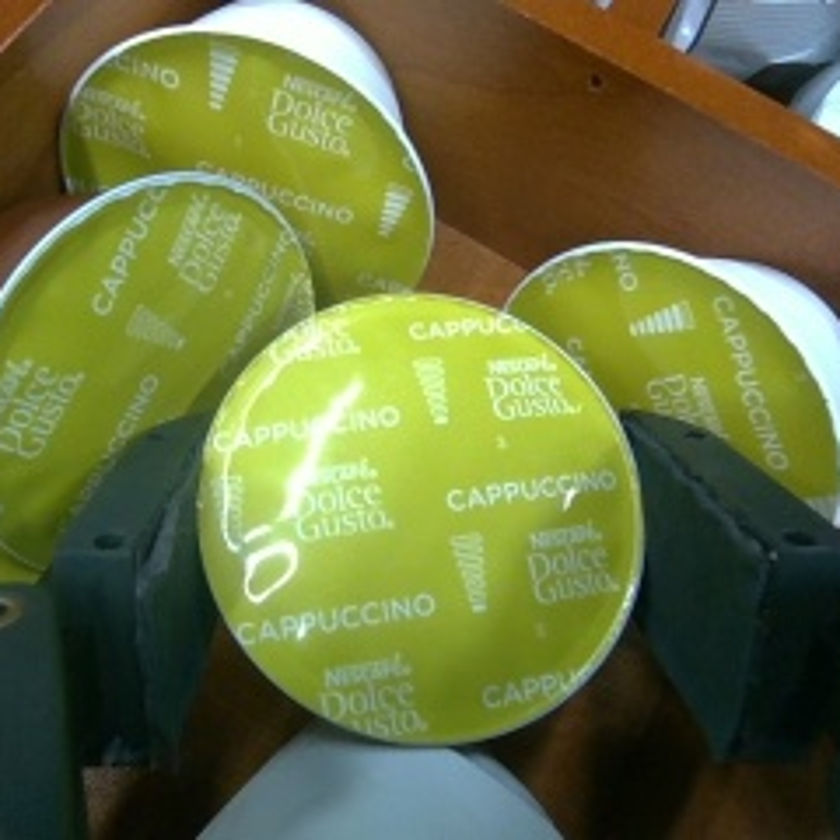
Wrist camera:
<question>In the picture, is moving to the wooden box near x=589, y=141 from the centre a move away from or towards the right edge?
A) away from
B) towards</question>
<answer>B</answer>
<question>To set a cup down right next to the wooden box near x=589, y=141, which side of the image should it go on, left or right?
A) right
B) left</question>
<answer>A</answer>
